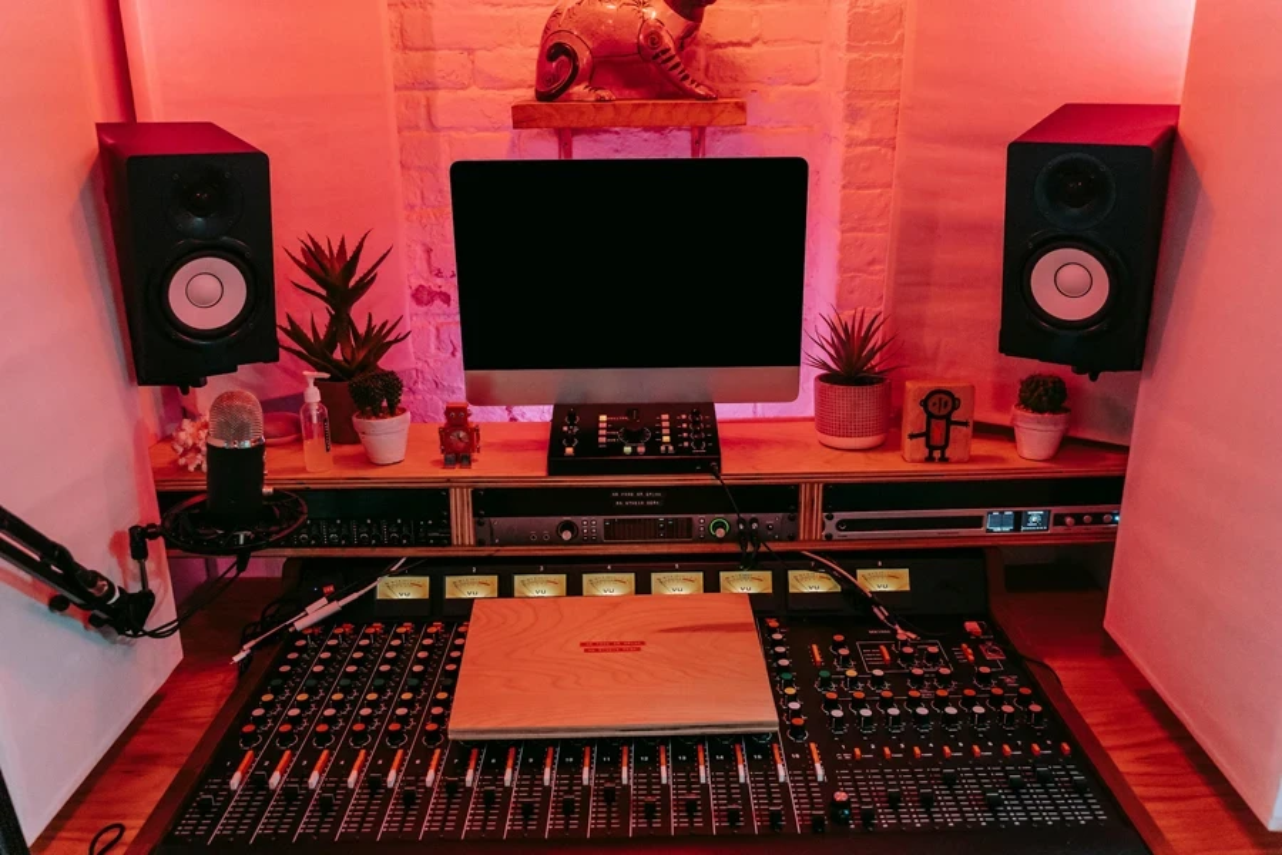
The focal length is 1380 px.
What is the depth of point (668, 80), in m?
2.449
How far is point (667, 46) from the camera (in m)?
2.414
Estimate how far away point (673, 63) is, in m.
2.429
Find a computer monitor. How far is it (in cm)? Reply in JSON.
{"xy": [630, 278], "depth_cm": 239.9}
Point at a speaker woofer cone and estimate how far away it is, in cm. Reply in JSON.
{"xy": [207, 295], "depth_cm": 223.6}
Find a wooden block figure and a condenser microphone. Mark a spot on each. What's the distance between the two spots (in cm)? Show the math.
Wooden block figure: pixel (937, 421), depth ≈ 235.1 cm
Condenser microphone: pixel (235, 459), depth ≈ 199.3 cm
Difference in the image plane ≈ 109.3 cm
Depth difference = 235.1 − 199.3 = 35.8 cm
Total distance = √(difference in the image plane² + depth difference²) = √(109.3² + 35.8²) = 115.0 cm
